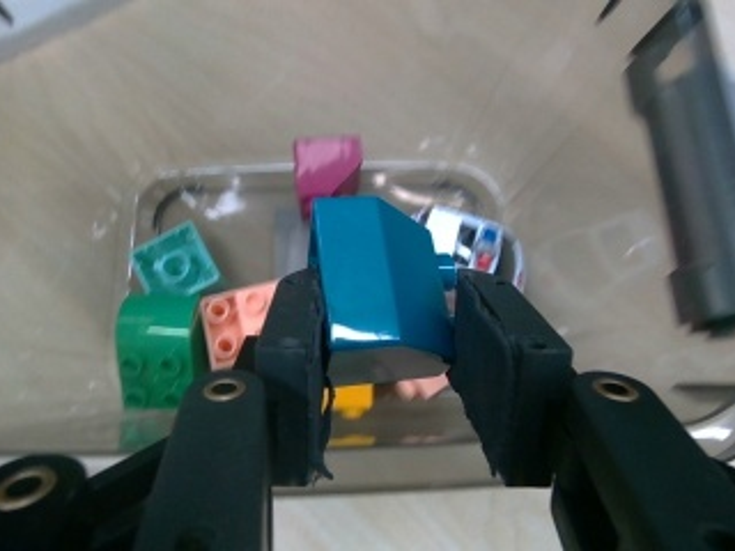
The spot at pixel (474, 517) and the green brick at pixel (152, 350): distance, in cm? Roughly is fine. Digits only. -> 16
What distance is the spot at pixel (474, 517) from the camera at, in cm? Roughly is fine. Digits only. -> 23
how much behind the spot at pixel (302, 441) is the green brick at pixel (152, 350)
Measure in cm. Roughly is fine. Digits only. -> 13
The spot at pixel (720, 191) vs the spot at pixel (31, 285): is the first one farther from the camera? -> No
